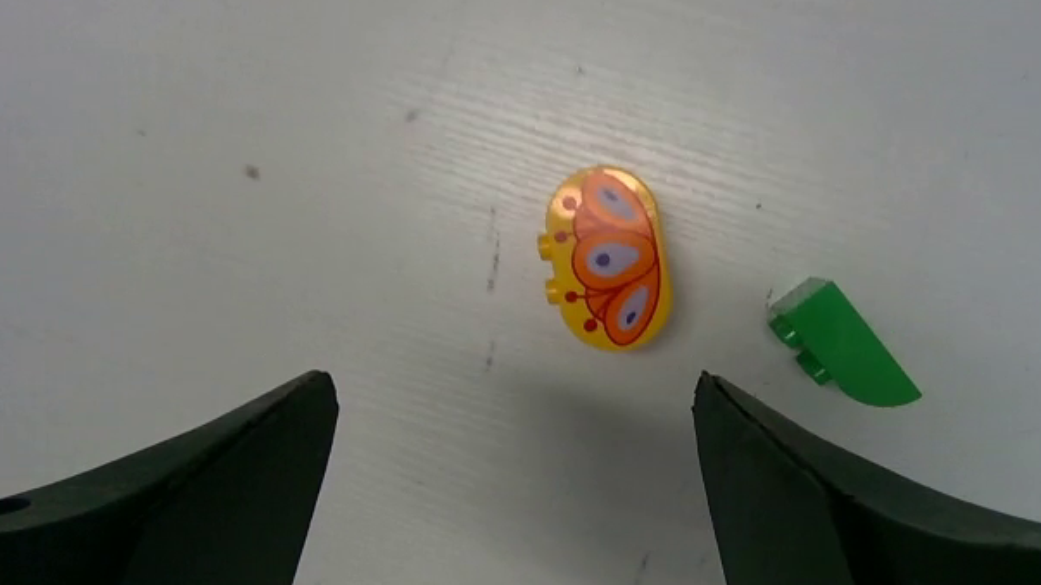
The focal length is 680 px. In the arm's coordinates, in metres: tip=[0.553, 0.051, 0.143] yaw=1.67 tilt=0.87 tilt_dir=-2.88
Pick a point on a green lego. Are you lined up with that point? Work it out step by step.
Green lego: at (812, 320)
Going straight down, the gripper lands at: (583, 345)
Gap right in the picture: about 0.081 m
Gap up in the picture: about 0.013 m
Picture right, in the arm's axes = (cos(yaw), sin(yaw)) = (cos(1.67), sin(1.67)) = (-0.099, 0.995)
Picture up, in the arm's axes = (-sin(yaw), cos(yaw)) = (-0.995, -0.099)
Move = gap right * picture right + gap up * picture up = 0.081 * (-0.099, 0.995) + 0.013 * (-0.995, -0.099) = (-0.021, 0.079) m
Target = tip + move = (0.553, 0.051) + (-0.021, 0.079) = (0.532, 0.130) m
Distance to move = sqrt((-0.021)^2 + 0.079^2) = 0.082 m
Lined up (within 0.02 m)? 0.082 >= 0.02, so no
